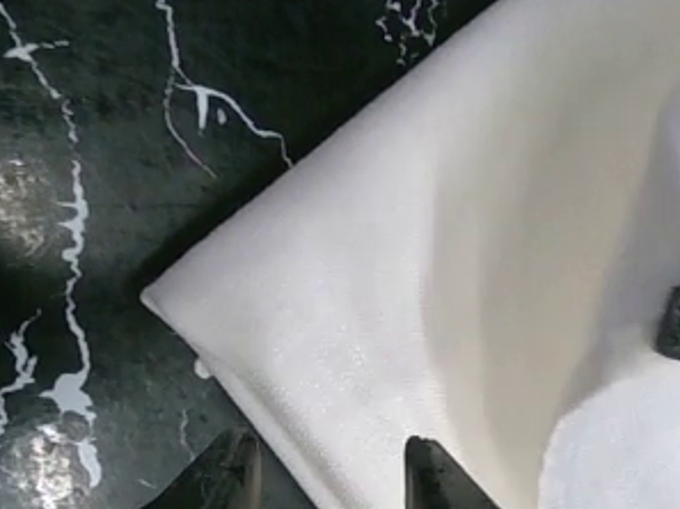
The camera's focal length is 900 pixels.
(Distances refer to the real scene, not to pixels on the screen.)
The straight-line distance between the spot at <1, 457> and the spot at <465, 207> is 0.12 m.
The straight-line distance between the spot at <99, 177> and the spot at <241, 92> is 0.04 m.
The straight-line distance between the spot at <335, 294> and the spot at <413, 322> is 0.02 m.
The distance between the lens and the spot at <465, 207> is 0.22 m.
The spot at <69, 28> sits 0.18 m from the camera.
